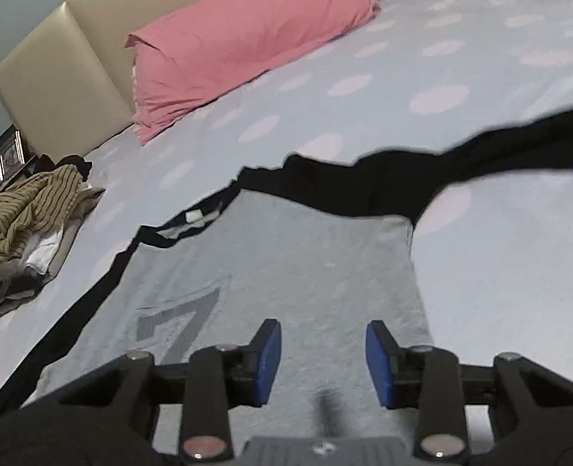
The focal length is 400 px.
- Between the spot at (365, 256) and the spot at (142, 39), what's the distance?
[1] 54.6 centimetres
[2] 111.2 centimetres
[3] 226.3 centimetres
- 2
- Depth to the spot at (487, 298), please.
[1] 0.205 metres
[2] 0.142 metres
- 1
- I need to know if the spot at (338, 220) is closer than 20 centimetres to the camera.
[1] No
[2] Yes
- 1
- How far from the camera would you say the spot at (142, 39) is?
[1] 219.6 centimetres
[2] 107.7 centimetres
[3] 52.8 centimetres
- 2
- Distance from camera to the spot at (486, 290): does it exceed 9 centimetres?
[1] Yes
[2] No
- 1
